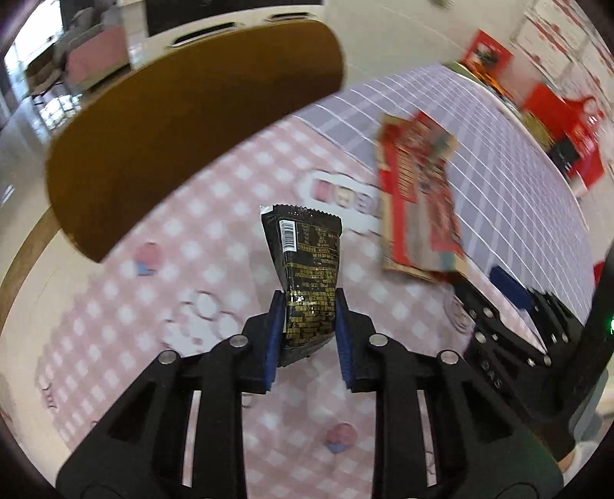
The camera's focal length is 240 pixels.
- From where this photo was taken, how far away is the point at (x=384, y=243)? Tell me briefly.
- Around 7 in.
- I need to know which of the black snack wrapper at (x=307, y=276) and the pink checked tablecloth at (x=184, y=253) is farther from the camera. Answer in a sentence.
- It's the pink checked tablecloth.
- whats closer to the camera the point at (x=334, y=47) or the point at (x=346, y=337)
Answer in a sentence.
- That would be the point at (x=346, y=337).
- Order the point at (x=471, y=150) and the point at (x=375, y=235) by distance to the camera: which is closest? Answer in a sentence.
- It looks like the point at (x=375, y=235) is nearer.
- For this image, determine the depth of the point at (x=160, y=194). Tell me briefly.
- 8 in.
